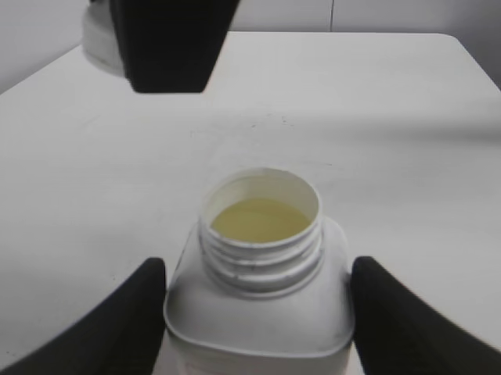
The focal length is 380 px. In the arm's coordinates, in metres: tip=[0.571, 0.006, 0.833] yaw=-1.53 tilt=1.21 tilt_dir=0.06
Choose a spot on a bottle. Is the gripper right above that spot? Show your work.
Bottle: at (258, 304)
Spot straight below the gripper: below the image
Error right in the image ≈ 0.000 m
Error up in the image ≈ -0.014 m (measured in the arm's xy plane; from this camera angle, the point appears above the landing spot)
Image right, in the arm's axes = (cos(yaw), sin(yaw)) = (cos(-1.53), sin(-1.53)) = (0.041, -0.999)
Image up, in the arm's axes = (-sin(yaw), cos(yaw)) = (0.999, 0.041)
Move = error right × image right + error up × image up = 0.000 × (0.041, -0.999) + (-0.014) × (0.999, 0.041) = (-0.014, -0.001) m
Goal = tip + move = (0.571, 0.006) + (-0.014, -0.001) = (0.557, 0.005) m
Distance to move = √((-0.014)² + (-0.001)²) = 0.014 m
Lined up (within 0.02 m)? 0.014 < 0.02, so yes
